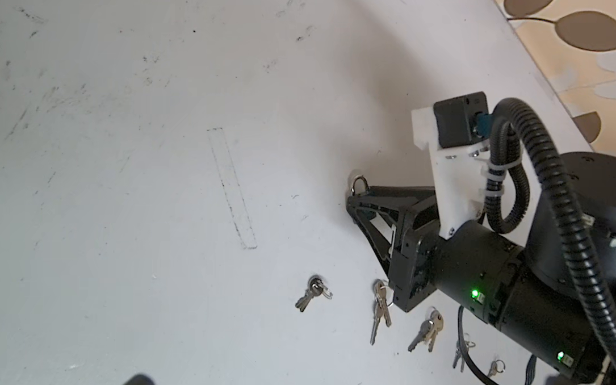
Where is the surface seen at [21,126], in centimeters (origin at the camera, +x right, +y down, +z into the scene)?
(-15.8, -3.5, 23.1)

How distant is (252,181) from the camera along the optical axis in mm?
305

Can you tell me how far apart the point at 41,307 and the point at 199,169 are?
0.377ft

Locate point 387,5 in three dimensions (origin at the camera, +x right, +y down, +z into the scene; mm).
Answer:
(88, -191, 401)

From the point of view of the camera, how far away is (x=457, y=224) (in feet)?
0.857

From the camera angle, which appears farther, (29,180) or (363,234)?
(363,234)

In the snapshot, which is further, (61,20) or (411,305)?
(411,305)

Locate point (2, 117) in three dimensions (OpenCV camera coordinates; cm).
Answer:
(-16.4, -3.9, 22.7)

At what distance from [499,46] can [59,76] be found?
0.538m

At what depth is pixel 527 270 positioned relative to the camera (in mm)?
227

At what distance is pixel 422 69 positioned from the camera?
428mm

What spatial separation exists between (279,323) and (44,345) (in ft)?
0.489

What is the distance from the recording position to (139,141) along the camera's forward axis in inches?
10.35

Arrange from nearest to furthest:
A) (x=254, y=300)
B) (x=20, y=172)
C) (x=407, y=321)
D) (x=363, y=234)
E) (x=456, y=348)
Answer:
(x=20, y=172) < (x=254, y=300) < (x=363, y=234) < (x=407, y=321) < (x=456, y=348)

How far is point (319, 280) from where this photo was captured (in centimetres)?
33.3

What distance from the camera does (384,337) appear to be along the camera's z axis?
14.75 inches

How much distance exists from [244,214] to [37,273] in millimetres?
126

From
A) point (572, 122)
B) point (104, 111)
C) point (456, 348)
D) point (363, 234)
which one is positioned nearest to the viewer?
point (104, 111)

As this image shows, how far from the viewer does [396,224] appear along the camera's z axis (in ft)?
0.943

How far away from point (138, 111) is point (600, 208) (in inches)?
10.85

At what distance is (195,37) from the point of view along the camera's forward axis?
28.6 centimetres

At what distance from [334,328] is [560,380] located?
0.889 ft

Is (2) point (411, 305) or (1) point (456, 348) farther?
(1) point (456, 348)
